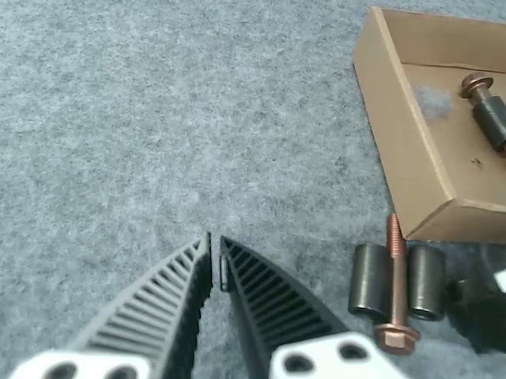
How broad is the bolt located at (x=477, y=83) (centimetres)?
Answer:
1.7
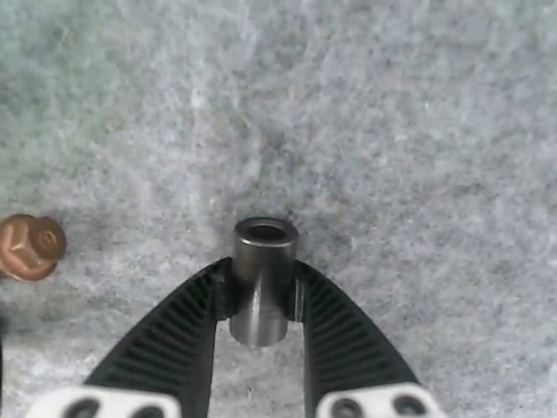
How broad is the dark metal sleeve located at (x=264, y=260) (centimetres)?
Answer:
1.6
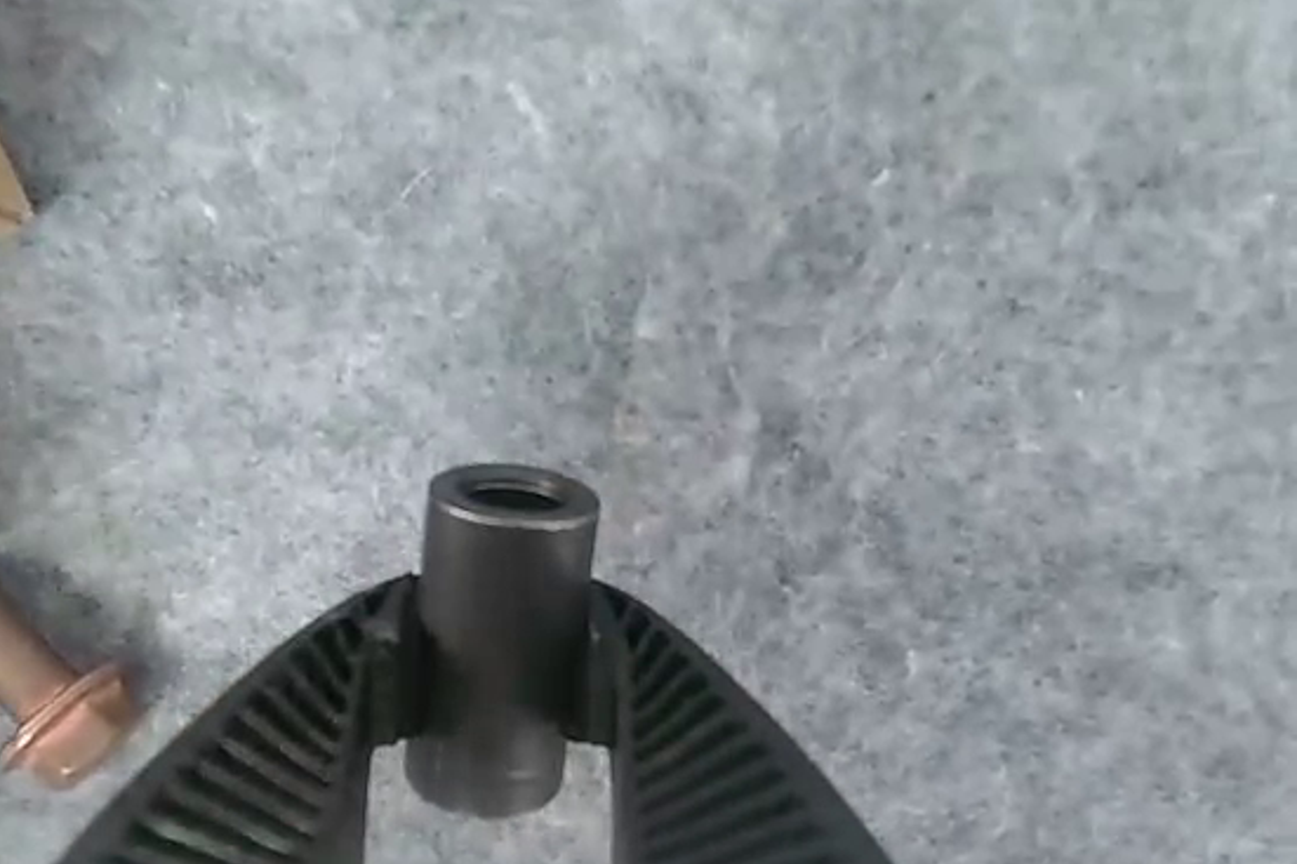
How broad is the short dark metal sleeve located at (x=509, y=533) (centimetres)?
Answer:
1.8
